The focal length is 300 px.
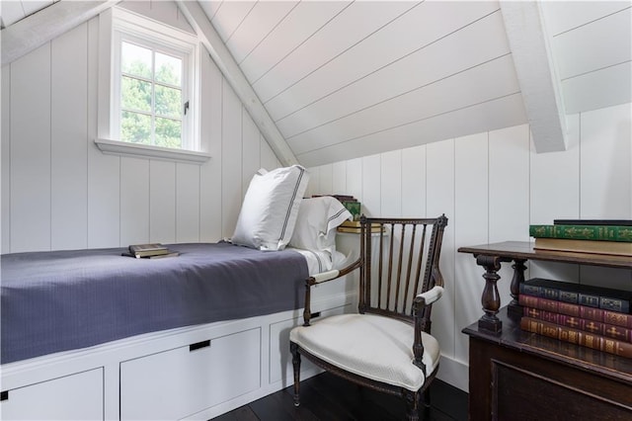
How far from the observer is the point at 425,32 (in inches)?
51.2

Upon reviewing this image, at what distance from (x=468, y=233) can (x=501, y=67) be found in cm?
77

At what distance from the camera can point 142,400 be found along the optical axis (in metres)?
1.19

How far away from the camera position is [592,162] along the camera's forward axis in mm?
1184

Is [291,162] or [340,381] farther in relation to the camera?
[291,162]

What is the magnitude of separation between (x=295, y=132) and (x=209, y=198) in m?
0.81

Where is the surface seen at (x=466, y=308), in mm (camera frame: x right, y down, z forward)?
(767, 500, 1546)

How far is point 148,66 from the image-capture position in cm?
211

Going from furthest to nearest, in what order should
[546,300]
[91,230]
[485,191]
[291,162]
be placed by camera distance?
[291,162] → [91,230] → [485,191] → [546,300]

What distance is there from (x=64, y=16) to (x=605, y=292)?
2682mm

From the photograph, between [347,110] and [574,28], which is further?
[347,110]

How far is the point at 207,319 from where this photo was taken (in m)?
1.33

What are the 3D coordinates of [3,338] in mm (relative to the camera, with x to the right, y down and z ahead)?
(-945, 387, 918)

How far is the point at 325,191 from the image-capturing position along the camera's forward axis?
244 centimetres

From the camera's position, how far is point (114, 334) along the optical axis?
1.11 m

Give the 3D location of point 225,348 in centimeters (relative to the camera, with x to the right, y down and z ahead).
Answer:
(-42, 64, 140)

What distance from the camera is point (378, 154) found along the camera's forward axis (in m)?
1.98

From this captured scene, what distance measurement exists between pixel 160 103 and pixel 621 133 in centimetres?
250

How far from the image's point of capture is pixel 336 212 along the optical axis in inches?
72.0

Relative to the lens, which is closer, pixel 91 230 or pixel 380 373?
pixel 380 373

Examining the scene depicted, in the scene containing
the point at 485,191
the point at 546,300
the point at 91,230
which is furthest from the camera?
the point at 91,230

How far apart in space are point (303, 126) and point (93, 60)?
4.40ft

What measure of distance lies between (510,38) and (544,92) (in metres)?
0.25
